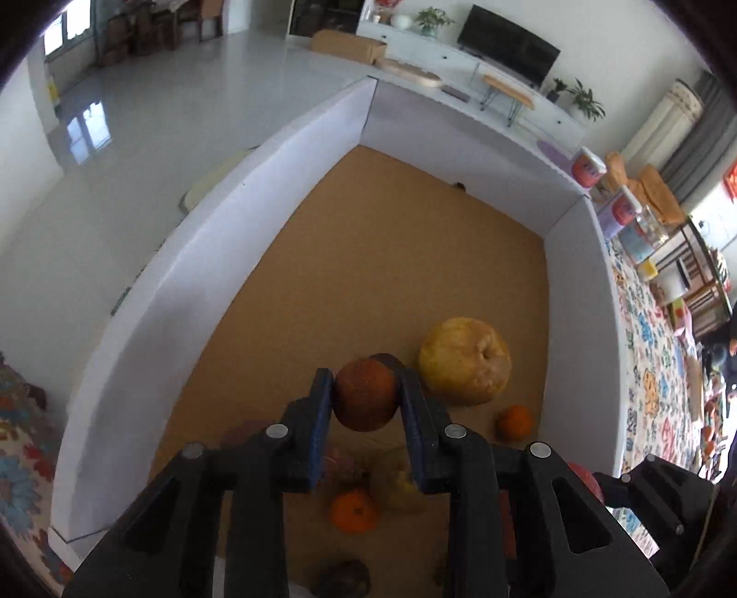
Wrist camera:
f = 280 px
If I'm looking through this camera, how far away is the surface at 339,158? (in inches)
11.4 inches

If I'm looking through this camera, how far away is the surface at 344,215? (in inches)
10.2 inches

If I'm looking through this camera, how far away is the surface at 444,537? (in inches)
6.0 inches

If I'm looking through this camera, how far away is the surface at 342,515? (in inches)
5.3 inches

If I'm looking through this camera, how far away is the surface at 521,381? (in inches)
8.9 inches

If I'm looking through this camera, how far away is the surface at 337,471? (in inches)
5.7 inches

